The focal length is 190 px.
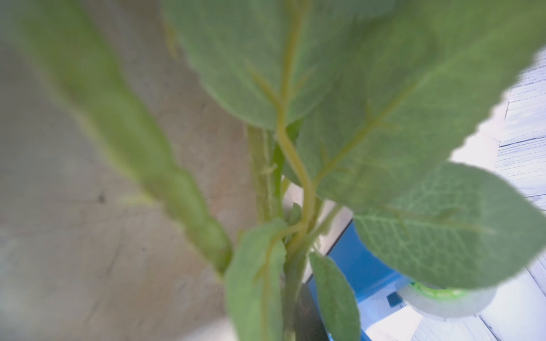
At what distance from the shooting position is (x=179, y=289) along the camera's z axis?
2.54 inches

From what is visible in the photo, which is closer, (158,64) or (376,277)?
(158,64)

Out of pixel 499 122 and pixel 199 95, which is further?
pixel 499 122

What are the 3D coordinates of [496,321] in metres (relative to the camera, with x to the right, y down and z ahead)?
(0.487, 0.301, 0.418)

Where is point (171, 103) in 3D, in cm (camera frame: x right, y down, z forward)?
(-2.7, -1.7, 4.8)

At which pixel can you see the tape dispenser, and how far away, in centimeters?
(449, 305), 9.5 centimeters

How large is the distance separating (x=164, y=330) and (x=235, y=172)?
5.7 cm

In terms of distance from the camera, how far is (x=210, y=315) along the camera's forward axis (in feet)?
0.251

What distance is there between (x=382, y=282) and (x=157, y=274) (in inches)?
3.96

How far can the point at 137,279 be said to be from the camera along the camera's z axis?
55 mm

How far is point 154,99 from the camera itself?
0.153ft

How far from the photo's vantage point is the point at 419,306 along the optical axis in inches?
3.87

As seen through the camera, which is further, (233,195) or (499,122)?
(499,122)

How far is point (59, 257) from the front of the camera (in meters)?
0.044

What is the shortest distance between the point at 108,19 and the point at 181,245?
0.183 feet

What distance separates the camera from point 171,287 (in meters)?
0.062

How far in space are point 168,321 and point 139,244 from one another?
3.2cm

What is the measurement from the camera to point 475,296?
0.308ft
